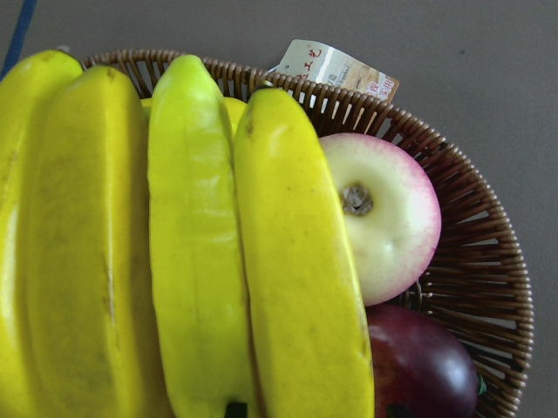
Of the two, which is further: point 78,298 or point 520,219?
point 520,219

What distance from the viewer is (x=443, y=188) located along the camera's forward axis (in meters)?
0.205

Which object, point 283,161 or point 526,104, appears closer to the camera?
point 283,161

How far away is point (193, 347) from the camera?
12.8 centimetres

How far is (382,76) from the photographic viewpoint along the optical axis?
9.65 inches

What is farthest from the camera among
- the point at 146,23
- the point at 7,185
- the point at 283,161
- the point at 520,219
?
the point at 146,23

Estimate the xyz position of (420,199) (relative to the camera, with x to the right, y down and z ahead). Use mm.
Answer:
(58, -3, 166)

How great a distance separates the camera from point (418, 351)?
0.571ft

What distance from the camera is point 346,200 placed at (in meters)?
0.166

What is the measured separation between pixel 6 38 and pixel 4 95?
6.00 inches

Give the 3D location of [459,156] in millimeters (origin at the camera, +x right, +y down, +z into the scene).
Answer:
(87, -25, 195)

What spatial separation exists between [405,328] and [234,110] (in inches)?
5.02

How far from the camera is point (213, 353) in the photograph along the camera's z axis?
0.127 meters

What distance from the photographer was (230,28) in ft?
0.864

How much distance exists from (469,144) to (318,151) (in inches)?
5.94

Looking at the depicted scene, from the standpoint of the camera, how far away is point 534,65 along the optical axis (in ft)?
0.782

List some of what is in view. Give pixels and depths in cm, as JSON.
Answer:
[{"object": "dark plum", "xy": [418, 366], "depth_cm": 17.2}, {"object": "pink-white apple", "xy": [384, 210], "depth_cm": 16.3}]

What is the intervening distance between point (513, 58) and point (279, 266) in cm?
21.3
